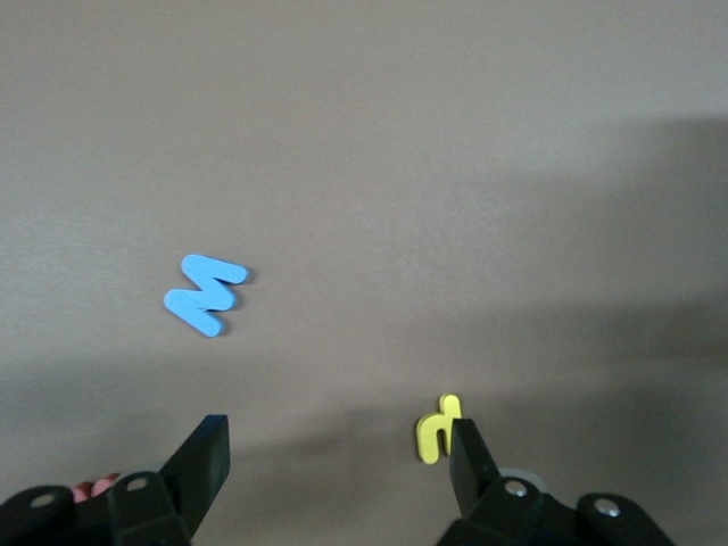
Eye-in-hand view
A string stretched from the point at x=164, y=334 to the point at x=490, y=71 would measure 23.1 cm.
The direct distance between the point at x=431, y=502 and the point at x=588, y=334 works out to 12.8 cm.
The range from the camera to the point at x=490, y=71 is 25.2 cm.
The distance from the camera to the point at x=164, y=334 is 22.4 cm.
